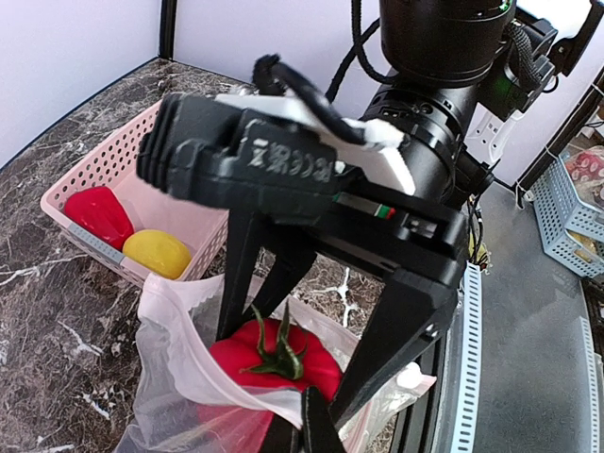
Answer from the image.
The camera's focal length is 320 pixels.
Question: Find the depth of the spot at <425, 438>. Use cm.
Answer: Somewhere near 31.3 centimeters.

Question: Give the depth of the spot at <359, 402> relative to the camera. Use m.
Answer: Maybe 0.116 meters.

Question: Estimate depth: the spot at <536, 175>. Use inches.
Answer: 25.9 inches from the camera.

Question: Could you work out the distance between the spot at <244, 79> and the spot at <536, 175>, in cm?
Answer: I'd say 79.1 centimeters.

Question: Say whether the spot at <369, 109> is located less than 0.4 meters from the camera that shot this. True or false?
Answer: true

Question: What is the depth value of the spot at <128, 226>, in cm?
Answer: Approximately 34.9 centimeters.

